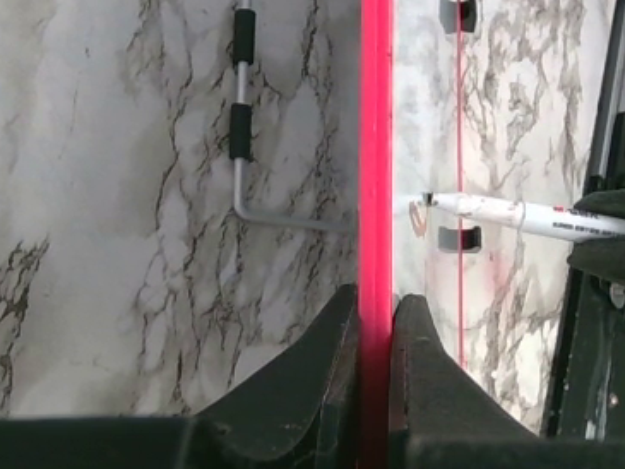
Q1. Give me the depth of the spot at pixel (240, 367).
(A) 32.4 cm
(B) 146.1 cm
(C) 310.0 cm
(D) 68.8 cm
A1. A

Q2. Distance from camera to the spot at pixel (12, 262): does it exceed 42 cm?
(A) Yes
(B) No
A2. B

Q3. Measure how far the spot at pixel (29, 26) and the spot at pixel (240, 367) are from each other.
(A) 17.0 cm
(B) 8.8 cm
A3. A

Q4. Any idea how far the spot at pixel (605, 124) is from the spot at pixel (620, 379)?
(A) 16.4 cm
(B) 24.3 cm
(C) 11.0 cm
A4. B

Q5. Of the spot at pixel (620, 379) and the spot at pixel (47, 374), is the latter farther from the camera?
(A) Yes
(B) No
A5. B

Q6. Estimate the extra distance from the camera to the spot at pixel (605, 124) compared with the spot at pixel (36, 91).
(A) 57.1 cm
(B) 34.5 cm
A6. B

